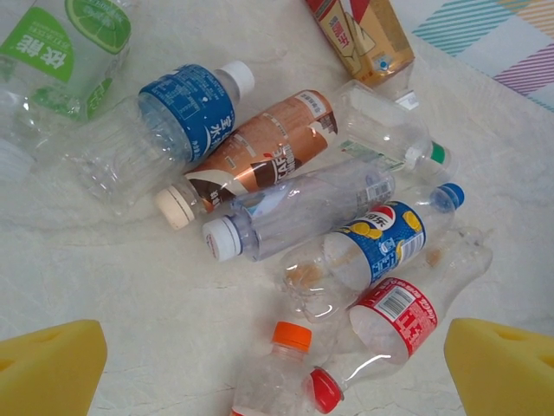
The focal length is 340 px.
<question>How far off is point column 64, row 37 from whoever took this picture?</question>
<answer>21.8 cm.</answer>
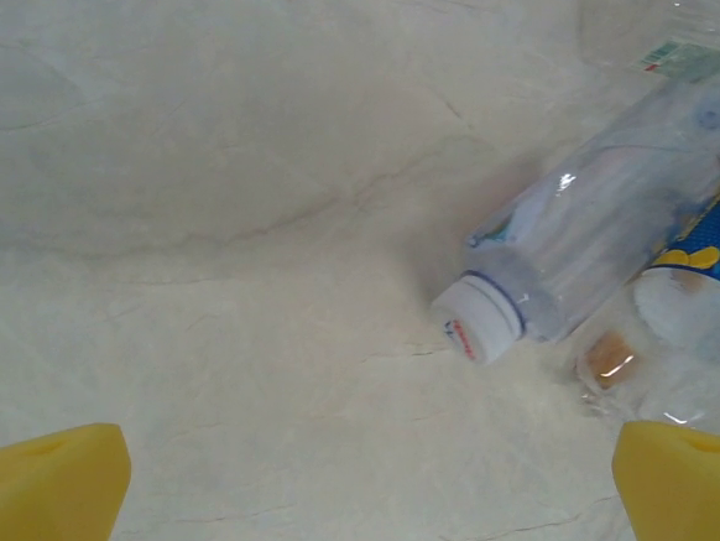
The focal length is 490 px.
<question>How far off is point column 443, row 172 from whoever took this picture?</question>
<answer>22.4 cm.</answer>
